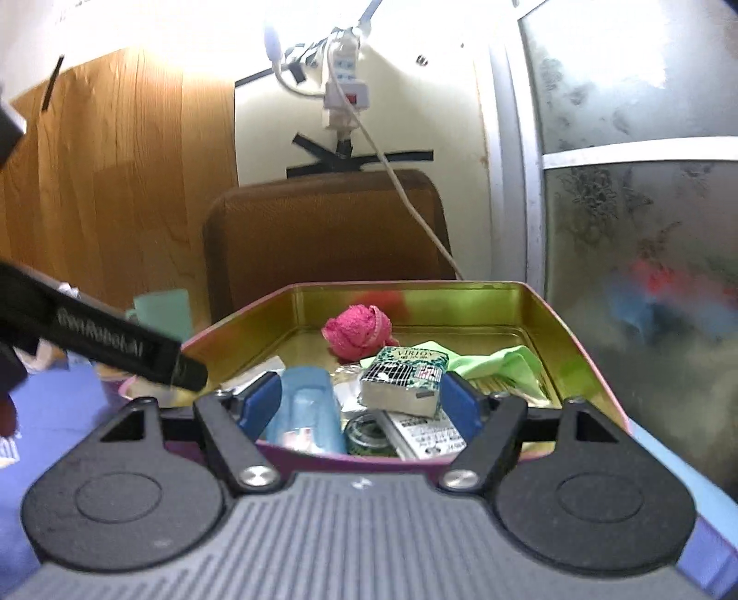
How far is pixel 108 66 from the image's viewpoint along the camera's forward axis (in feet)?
1.24

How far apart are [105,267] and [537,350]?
2.085 feet

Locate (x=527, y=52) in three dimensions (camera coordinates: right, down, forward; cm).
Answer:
(27.3, -39.2, 40.3)

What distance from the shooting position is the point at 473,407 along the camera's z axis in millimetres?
95

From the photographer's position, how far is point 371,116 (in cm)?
48.7

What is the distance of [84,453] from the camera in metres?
0.05

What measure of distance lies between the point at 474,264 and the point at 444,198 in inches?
4.89

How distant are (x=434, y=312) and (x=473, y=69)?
0.44 meters

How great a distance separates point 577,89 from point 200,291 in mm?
632

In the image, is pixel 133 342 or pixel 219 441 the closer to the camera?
pixel 219 441

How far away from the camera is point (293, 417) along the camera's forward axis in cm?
21.2

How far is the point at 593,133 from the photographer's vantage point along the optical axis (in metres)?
0.33

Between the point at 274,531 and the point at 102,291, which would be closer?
the point at 274,531

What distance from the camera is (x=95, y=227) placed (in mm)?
447

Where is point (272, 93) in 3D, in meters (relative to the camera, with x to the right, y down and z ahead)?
(-0.131, -0.311, 0.452)

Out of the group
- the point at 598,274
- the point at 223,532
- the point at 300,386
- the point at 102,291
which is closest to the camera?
the point at 223,532

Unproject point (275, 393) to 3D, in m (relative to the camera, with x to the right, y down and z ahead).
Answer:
(-0.031, 0.036, 0.122)

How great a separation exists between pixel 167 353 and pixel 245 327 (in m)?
0.22

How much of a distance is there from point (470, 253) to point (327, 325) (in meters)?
0.30

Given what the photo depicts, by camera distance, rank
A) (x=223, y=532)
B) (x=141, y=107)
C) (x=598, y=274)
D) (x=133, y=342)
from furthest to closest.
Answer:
(x=141, y=107) > (x=598, y=274) > (x=133, y=342) > (x=223, y=532)

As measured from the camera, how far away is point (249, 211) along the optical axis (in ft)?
1.52

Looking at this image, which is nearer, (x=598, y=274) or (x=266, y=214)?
(x=598, y=274)

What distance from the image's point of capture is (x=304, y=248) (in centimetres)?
48.0
